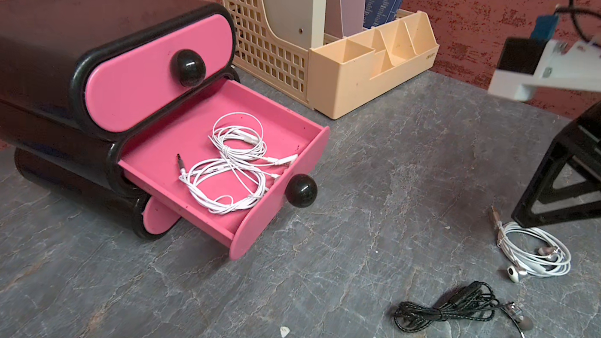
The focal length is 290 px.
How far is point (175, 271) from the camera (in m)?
0.294
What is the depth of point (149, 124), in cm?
25.9
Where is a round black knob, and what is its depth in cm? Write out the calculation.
Position in the image: (187, 62)
Edges: (171, 68), (205, 68)
Span in the image = 205 - 171 = 34 px
True span ≈ 2.9 cm
Distance = focal length * true span / span in the image = 290 * 2.9 / 34 = 24.7 cm
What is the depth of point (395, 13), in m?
0.560
